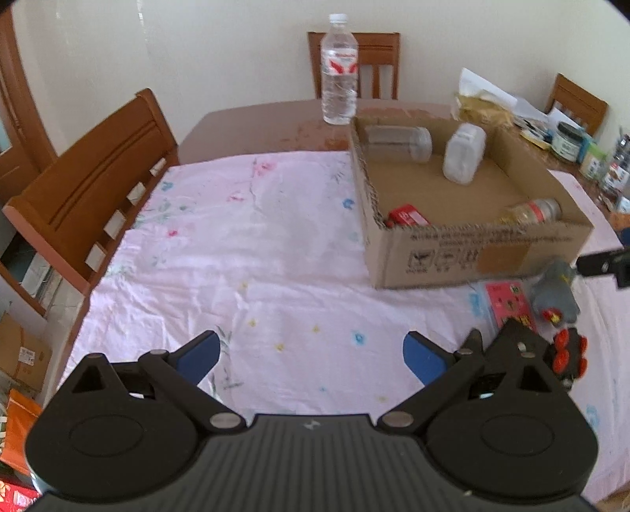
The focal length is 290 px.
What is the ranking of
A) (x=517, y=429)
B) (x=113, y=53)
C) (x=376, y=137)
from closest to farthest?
(x=517, y=429), (x=376, y=137), (x=113, y=53)

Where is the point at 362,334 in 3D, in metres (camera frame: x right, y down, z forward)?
(0.042, 0.058, 0.236)

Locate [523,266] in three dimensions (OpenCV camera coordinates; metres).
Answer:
(0.211, 0.002, 0.237)

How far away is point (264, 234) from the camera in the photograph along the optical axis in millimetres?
316

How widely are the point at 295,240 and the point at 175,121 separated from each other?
132.4cm

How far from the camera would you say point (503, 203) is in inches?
12.61

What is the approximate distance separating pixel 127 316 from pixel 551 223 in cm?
41.6

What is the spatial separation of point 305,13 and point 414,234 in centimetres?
121.3

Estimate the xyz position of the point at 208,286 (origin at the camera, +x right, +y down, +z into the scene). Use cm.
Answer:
(-10.1, 2.1, 27.4)

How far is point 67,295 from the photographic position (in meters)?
1.27

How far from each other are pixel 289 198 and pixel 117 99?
1.43 meters

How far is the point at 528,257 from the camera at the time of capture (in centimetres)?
22.6

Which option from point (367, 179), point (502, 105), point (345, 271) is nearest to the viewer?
point (367, 179)

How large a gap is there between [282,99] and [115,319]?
123.2 centimetres

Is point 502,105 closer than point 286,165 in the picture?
No

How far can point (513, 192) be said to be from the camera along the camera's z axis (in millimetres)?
334

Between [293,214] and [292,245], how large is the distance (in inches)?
2.02

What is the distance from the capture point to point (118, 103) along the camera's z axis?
109.7cm

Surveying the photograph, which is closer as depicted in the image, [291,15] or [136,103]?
[136,103]

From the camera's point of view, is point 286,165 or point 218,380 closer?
point 218,380

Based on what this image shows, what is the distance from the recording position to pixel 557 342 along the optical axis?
0.558 feet

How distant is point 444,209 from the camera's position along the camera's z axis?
313 mm

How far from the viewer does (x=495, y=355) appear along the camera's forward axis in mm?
182
